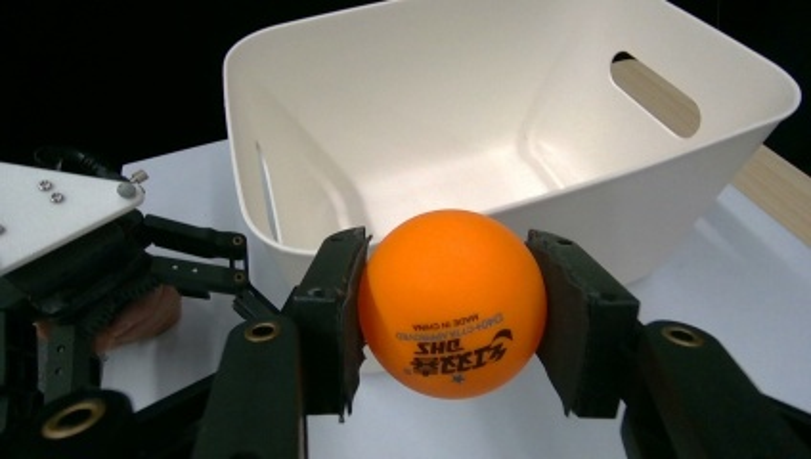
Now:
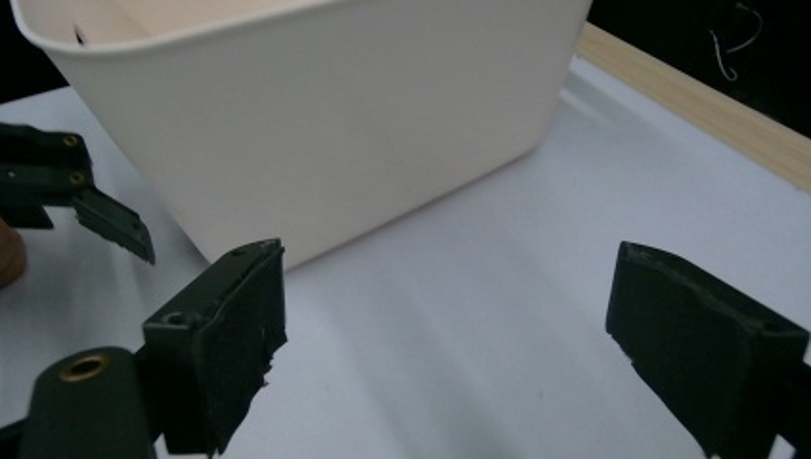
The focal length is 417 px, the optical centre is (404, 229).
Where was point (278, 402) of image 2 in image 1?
out of view
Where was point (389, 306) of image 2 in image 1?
[480, 422]
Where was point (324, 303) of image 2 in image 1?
[420, 404]
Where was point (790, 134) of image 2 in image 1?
out of view
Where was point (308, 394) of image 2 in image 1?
out of view
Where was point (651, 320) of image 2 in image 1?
on the gripper
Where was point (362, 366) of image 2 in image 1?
out of view
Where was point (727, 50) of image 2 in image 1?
out of view
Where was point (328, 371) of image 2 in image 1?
out of view
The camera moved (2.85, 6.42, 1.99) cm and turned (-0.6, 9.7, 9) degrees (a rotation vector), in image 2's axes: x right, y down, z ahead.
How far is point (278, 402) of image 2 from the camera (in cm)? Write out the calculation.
Match in image 1: out of view, so can't triangulate
Estimated depth ≈ 20.3 cm
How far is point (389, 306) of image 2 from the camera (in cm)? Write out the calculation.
Match in image 1: (480, 422)
Lens distortion: small
Without the rotation = (480, 422) rotated by (0.6, -9.7, -9) degrees = (437, 404)
Disparity in y = 404 - 306 = 98 px
Pixels from centre = 404 - 229 = 175 px
Depth = (focal length × move down - pixels from centre × move ahead) / disparity = (417 × 6.42 - 175 × 1.99) / 98 = (2677.14 - 348.25) / 98 = 2328.89 / 98 = 23.8 cm
